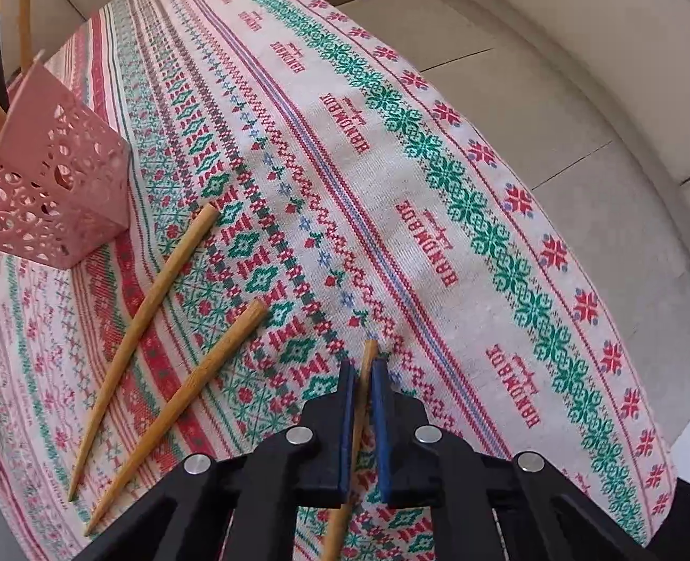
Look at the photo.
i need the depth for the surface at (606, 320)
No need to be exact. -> 106 millimeters.
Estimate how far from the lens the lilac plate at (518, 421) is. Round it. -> No lilac plate in this image.
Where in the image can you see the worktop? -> (423, 259)
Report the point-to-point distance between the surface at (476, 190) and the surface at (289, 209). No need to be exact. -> 78 millimeters.
